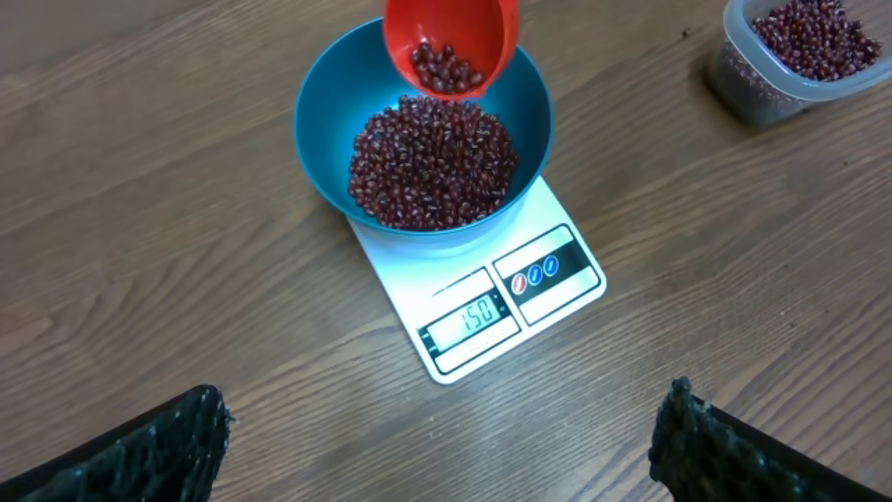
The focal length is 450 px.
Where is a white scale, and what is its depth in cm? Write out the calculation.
Pixel: (481, 287)
Opposite edges: (394, 306), (564, 213)
Size in the image = √((564 − 394)² + (306 − 213)²) = 194 px
Actual size ≈ 15.0 cm
Depth = focal length × actual size ÷ size in the image = 450 × 15.0 ÷ 194 = 34.8 cm
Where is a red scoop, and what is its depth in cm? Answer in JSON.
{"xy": [475, 25], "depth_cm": 22.0}
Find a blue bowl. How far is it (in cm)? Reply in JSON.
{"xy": [354, 84], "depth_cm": 33.5}
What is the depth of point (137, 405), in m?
0.331
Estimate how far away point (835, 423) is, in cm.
33.1
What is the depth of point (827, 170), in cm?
39.5
